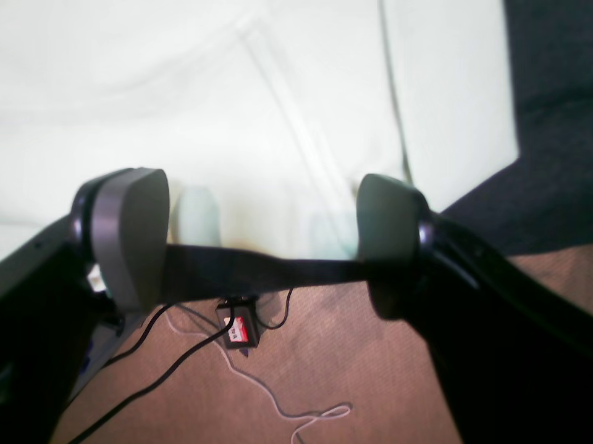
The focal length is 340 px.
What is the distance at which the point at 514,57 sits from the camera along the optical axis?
5.18 inches

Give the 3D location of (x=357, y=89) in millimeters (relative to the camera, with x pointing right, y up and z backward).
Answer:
(23, 51, -133)

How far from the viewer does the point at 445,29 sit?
0.418 ft

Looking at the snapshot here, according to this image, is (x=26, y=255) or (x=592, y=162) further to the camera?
(x=592, y=162)

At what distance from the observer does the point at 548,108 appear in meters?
0.136

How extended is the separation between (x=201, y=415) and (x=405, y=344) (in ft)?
2.314

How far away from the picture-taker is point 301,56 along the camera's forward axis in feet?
0.425

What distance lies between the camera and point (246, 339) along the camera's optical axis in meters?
0.928

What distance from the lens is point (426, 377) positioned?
103.2 centimetres

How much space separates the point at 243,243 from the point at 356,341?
945mm

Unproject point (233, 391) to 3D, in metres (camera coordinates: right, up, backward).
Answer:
(-0.205, -0.549, -1.078)

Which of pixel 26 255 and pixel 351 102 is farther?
pixel 351 102

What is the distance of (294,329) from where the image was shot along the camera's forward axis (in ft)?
3.311

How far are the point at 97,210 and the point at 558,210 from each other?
0.166m

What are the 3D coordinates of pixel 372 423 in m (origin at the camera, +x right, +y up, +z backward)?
(0.232, -0.631, -1.088)

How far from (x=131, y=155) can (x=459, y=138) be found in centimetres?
13.4

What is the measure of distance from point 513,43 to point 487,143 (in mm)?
36

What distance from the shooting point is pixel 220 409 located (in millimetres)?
1100

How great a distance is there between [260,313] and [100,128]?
915 millimetres

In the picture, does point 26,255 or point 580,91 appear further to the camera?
point 580,91

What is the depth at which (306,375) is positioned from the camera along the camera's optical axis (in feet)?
3.446
